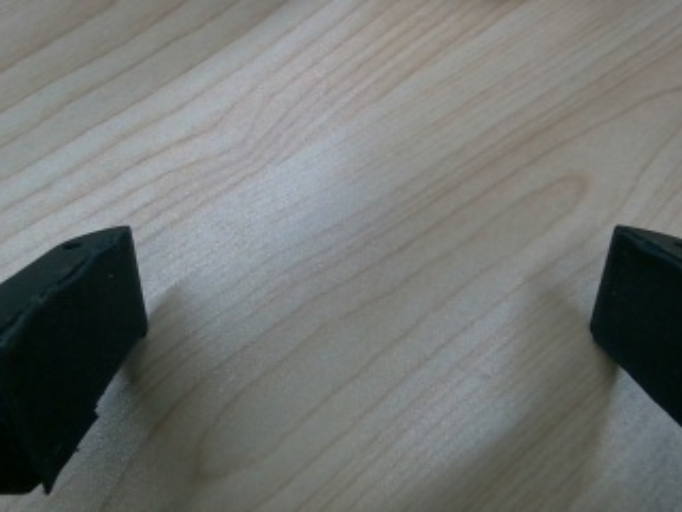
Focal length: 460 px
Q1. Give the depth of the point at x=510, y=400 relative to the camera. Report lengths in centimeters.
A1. 9.3 cm from the camera.

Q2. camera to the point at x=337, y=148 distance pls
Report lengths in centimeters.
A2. Close to 11.4 cm.

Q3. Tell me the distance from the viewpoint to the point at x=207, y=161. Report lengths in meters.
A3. That's 0.112 m.

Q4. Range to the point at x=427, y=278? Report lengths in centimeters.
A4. Close to 10.2 cm.

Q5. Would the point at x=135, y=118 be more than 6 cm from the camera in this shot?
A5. yep

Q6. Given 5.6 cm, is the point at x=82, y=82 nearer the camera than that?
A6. nope

